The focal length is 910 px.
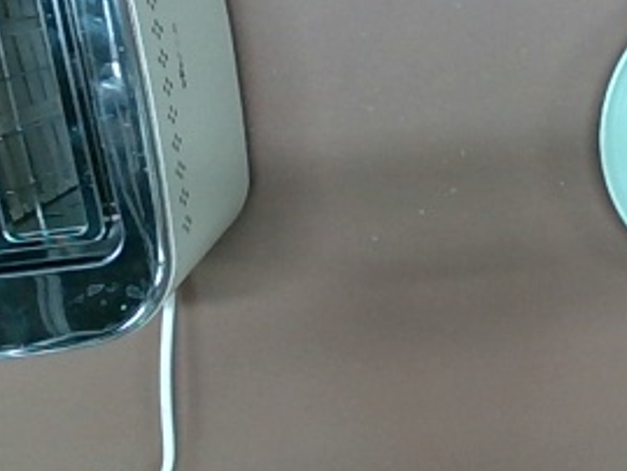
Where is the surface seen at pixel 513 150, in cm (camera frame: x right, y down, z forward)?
(12.7, -5.4, 56.0)

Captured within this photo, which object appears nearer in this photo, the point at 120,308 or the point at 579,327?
the point at 120,308

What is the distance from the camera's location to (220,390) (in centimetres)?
63.8

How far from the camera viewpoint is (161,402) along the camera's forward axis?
638mm

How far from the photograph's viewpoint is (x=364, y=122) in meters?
0.569

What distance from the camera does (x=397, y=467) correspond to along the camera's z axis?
0.637 metres

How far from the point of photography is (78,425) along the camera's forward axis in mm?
660

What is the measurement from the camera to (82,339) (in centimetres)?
43.5

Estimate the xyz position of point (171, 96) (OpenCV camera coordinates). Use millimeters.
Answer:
(-64, -65, 430)

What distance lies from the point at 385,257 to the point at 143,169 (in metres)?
0.225

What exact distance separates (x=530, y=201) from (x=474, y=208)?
0.036 m

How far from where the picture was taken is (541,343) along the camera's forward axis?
59.6 cm

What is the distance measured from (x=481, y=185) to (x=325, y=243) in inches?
4.26

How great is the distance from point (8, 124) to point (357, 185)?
0.227 m

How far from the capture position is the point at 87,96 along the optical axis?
0.397 meters

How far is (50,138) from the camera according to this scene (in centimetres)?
44.0

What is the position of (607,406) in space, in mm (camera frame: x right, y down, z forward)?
(200, 117, 602)

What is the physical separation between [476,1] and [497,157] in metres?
0.099

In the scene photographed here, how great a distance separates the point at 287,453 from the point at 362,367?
0.083m
